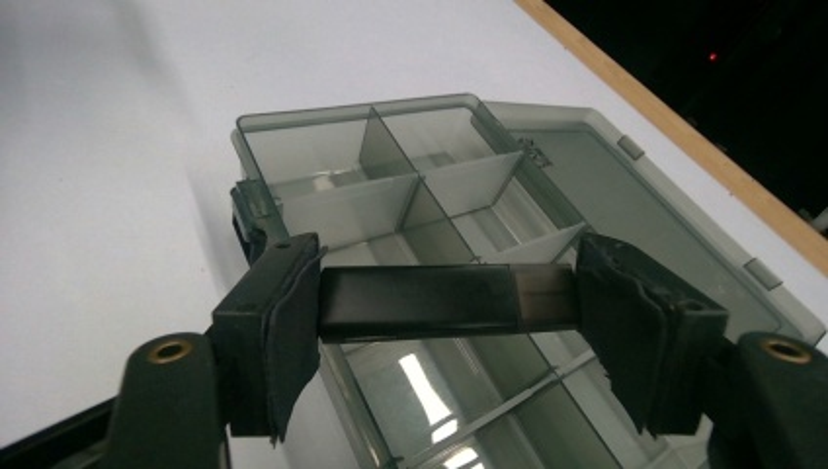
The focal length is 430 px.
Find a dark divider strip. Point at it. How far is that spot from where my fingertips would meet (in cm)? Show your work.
Where the fingertips would meet: at (446, 259), depth ≈ 11.2 cm
Dark divider strip: at (444, 301), depth ≈ 8.5 cm
Ahead = object depth - fingertip depth = 8.5 - 11.2 = -2.7 cm
Right of the fingertips ≈ -0.3 cm
Down from the fingertips ≈ 0.7 cm
Distance = √(ahead² + right² + down²) = √((-2.7)² + (-0.3)² + 0.7²) = 2.8 cm
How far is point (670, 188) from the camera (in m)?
0.296
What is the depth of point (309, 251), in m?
0.084
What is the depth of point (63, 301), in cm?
15.5
